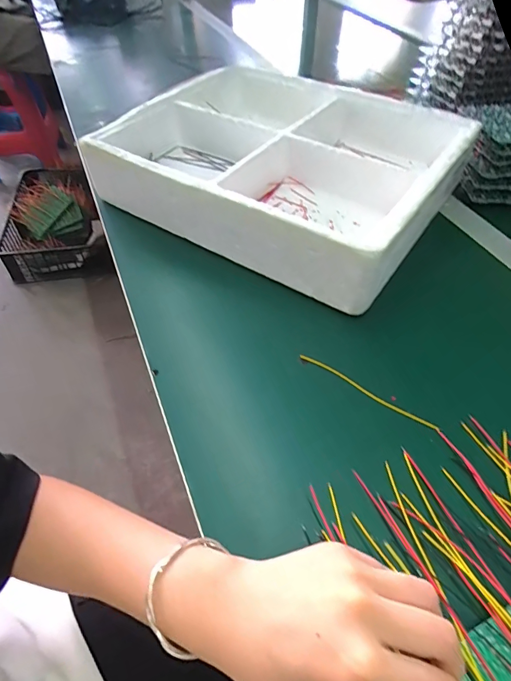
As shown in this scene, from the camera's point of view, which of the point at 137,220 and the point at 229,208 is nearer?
the point at 229,208

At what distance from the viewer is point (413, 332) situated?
0.43m

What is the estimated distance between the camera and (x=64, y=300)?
60.23 inches

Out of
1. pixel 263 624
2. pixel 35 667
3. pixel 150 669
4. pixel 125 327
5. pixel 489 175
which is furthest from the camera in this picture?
pixel 125 327

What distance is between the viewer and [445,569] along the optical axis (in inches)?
10.04

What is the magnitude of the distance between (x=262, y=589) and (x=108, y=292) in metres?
1.27

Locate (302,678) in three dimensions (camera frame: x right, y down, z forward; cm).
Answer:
(2.1, 15.3, 18.5)

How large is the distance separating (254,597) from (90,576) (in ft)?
0.42

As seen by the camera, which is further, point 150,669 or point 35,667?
point 150,669

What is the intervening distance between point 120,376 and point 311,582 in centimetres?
143.9

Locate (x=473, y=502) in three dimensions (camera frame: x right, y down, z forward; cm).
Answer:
(15.2, 11.2, 28.4)

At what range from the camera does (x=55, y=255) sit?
62.21 inches

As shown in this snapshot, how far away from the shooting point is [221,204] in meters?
0.40

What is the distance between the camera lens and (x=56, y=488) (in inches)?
11.90

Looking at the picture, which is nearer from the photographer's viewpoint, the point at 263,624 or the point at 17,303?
the point at 263,624

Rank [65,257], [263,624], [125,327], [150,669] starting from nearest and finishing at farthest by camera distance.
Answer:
[263,624] → [150,669] → [125,327] → [65,257]

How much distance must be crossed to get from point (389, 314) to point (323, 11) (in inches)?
52.58

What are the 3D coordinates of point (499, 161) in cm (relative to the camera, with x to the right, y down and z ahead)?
(29.7, -21.8, 49.9)

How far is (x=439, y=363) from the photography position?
42.8 cm

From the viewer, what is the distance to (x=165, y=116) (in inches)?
21.74

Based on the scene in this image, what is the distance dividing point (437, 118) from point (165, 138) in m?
0.37

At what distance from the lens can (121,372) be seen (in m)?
1.53

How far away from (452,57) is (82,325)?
1.35 m
